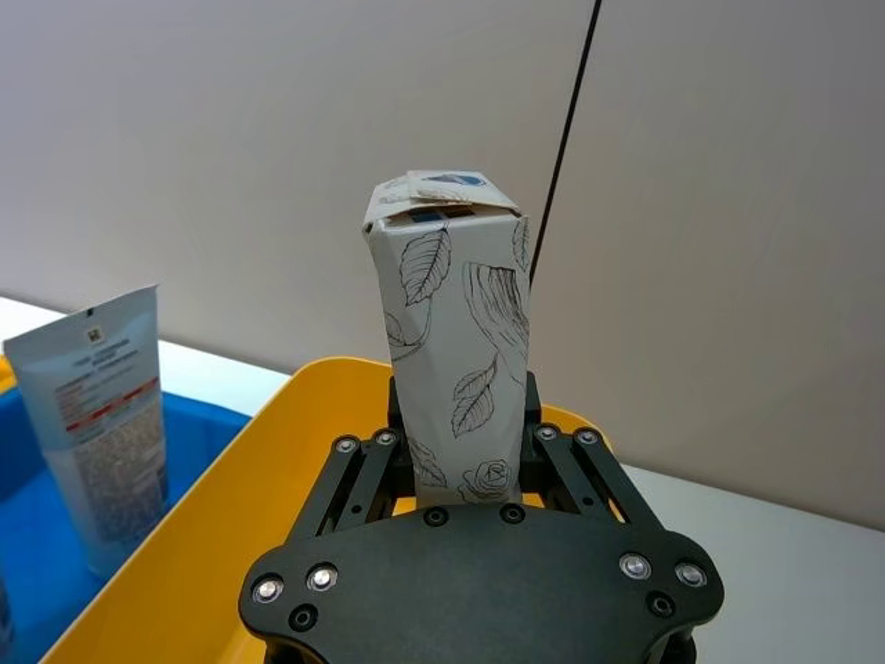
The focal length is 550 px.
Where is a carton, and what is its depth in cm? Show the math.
Position in the image: (451, 346)
Endpoints: (389, 341), (528, 332)
Apparent size = sqrt((528 - 389)^2 + (341 - 332)^2) = 139 px
True size: about 3.1 cm
Distance from the camera = focal length * true size / apparent size = 550 * 3.1 / 139 = 12.3 cm
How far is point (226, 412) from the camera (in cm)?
34.7
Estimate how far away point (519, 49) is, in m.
0.368
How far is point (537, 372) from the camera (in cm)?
48.2
